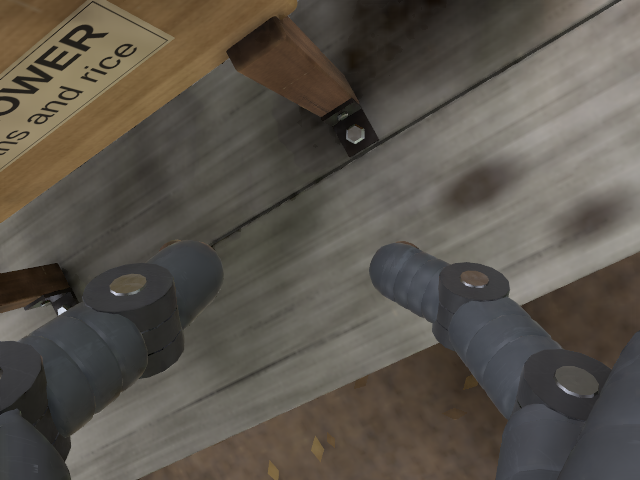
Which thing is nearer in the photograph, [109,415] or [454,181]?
[454,181]

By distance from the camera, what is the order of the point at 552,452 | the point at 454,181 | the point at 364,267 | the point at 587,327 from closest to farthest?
the point at 552,452, the point at 454,181, the point at 364,267, the point at 587,327

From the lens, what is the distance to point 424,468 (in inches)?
46.60

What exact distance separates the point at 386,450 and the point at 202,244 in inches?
47.55

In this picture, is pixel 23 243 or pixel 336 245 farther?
pixel 23 243

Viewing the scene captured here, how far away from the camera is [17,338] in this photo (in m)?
0.45

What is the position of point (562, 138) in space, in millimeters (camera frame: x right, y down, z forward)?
(155, -65, 313)

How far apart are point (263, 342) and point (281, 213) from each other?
0.10m

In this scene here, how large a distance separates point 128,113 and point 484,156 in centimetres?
22.5

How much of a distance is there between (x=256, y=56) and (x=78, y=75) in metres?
0.07

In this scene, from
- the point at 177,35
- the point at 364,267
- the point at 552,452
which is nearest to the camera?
the point at 552,452

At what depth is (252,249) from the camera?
1.235 feet

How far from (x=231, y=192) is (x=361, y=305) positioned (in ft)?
0.43

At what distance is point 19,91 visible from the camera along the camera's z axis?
0.15 m

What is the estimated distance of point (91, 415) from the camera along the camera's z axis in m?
0.10

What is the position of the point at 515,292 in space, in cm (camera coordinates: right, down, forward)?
(13.2, 3.5, 33.0)

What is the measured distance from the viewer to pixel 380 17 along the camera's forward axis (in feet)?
1.10

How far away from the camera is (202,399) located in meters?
0.40

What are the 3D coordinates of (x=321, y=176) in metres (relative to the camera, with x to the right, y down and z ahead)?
(0.001, -0.046, 0.358)

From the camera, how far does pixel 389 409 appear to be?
119.2cm

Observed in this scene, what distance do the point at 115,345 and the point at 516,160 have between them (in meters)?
0.29

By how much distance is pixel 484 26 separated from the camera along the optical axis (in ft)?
1.04

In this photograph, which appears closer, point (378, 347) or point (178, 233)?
point (378, 347)
